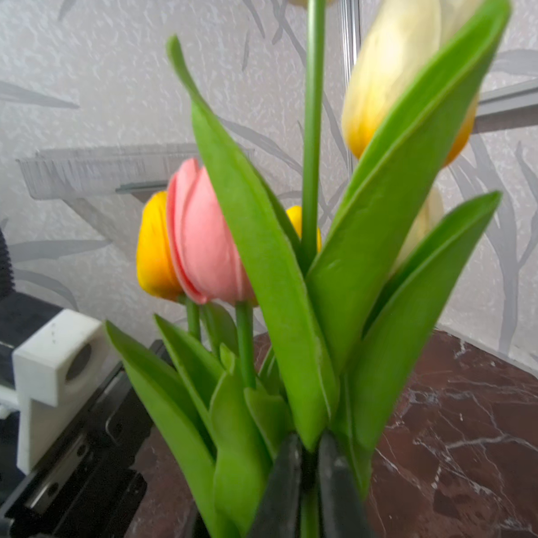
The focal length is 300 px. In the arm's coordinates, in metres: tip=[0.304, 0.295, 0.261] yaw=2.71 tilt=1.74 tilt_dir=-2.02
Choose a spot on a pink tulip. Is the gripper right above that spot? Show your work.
Pink tulip: at (207, 264)
Going straight down, the gripper lands at: (302, 444)
Offset right in the picture ≈ -0.024 m
Offset up in the picture ≈ 0.013 m
Picture right, in the arm's axes = (cos(yaw), sin(yaw)) = (cos(2.71), sin(2.71)) = (-0.908, 0.418)
Picture up, in the arm's axes = (-sin(yaw), cos(yaw)) = (-0.418, -0.908)
Move = offset right · picture right + offset up · picture up = -0.024 · (-0.908, 0.418) + 0.013 · (-0.418, -0.908) = (0.016, -0.022) m
New position = tip + move = (0.304, 0.295) + (0.016, -0.022) = (0.320, 0.273) m
Length of the move = √(0.016² + (-0.022)²) = 0.027 m
Lined up (within 0.02 m)? 0.027 ≥ 0.02, so no
